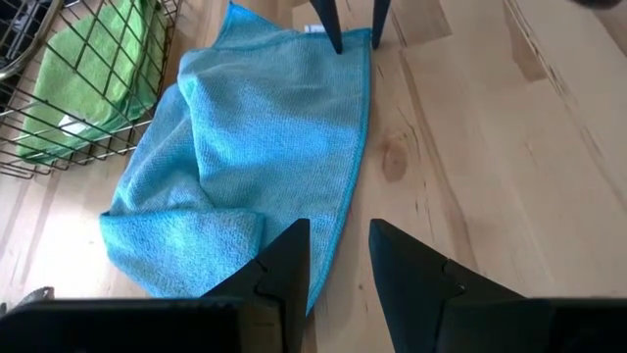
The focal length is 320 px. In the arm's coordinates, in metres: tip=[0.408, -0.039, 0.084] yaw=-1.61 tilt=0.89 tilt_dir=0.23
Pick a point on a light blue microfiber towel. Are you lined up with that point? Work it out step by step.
Light blue microfiber towel: pixel (245, 165)
Going straight down, the gripper lands at: (383, 283)
Gap right in the picture ≈ -0.095 m
Gap up in the picture ≈ 0.091 m
Picture right, in the arm's axes = (cos(yaw), sin(yaw)) = (cos(-1.61), sin(-1.61)) = (-0.039, -0.999)
Picture up, in the arm's axes = (-sin(yaw), cos(yaw)) = (0.999, -0.039)
Move = gap right * picture right + gap up * picture up = -0.095 * (-0.039, -0.999) + 0.091 * (0.999, -0.039) = (0.095, 0.091) m
Target = tip + move = (0.408, -0.039) + (0.095, 0.091) = (0.503, 0.052) m
Distance to move = sqrt(0.095^2 + 0.091^2) = 0.132 m
Lined up (within 0.02 m)? 0.132 >= 0.02, so no
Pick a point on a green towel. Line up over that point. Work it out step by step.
Green towel: pixel (62, 88)
Going straight down, the gripper lands at: (383, 283)
Gap right in the picture ≈ -0.325 m
Gap up in the picture ≈ 0.217 m
Picture right, in the arm's axes = (cos(yaw), sin(yaw)) = (cos(-1.61), sin(-1.61)) = (-0.039, -0.999)
Picture up, in the arm's axes = (-sin(yaw), cos(yaw)) = (0.999, -0.039)
Move = gap right * picture right + gap up * picture up = -0.325 * (-0.039, -0.999) + 0.217 * (0.999, -0.039) = (0.229, 0.316) m
Target = tip + move = (0.408, -0.039) + (0.229, 0.316) = (0.637, 0.277) m
Distance to move = sqrt(0.229^2 + 0.316^2) = 0.390 m
Lined up before moving (within 0.02 m)? 0.390 >= 0.02, so no
